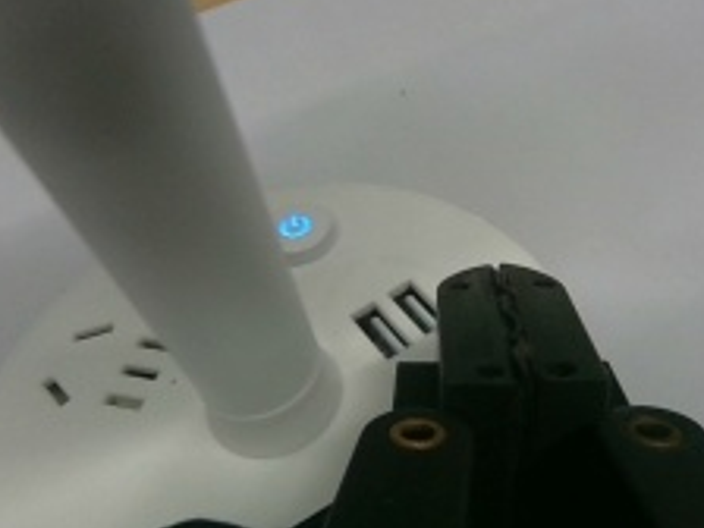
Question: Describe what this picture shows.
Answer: A black gripper is held over a round white power-outlet base with a thick upright column, a lit blue button, socket slots and two rectangular ports.

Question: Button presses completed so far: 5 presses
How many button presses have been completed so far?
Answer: 5 presses have been completed so far.

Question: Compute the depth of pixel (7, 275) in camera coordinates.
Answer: 203 mm

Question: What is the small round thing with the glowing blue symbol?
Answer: It is a power button.

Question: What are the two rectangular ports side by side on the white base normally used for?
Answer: Charging devices by USB

